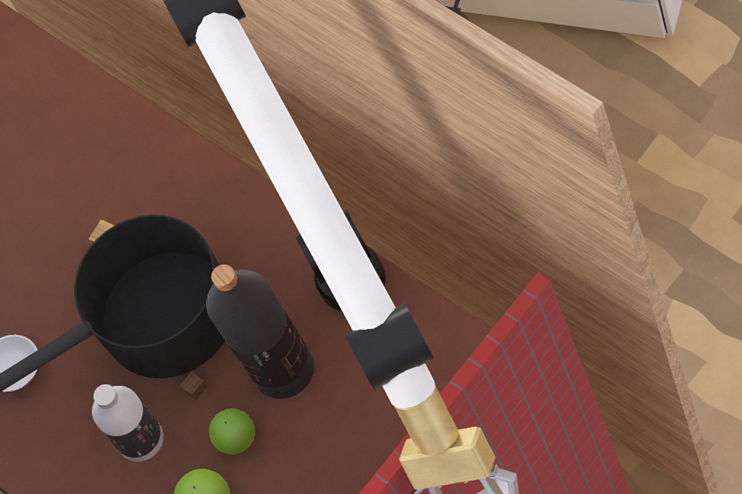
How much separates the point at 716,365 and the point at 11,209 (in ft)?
4.096

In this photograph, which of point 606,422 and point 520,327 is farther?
point 606,422

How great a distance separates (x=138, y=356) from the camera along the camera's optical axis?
359.3cm

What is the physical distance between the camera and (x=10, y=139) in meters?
3.889

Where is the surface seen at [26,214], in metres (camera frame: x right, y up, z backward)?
(-0.498, 0.047, -3.828)

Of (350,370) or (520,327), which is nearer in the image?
(520,327)

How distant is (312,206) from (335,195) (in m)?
1.212

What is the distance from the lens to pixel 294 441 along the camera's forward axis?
3.580 metres

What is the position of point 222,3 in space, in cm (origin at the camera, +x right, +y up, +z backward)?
(-17.6, 28.8, -312.4)

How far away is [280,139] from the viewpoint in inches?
121.58

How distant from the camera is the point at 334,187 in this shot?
424.4 centimetres

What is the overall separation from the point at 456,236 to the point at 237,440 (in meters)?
0.593

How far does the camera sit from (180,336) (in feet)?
11.701

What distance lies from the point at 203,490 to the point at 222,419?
107mm

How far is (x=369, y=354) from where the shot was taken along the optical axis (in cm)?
302.0

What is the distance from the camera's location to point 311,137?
4.075m

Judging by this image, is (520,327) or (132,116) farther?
(132,116)
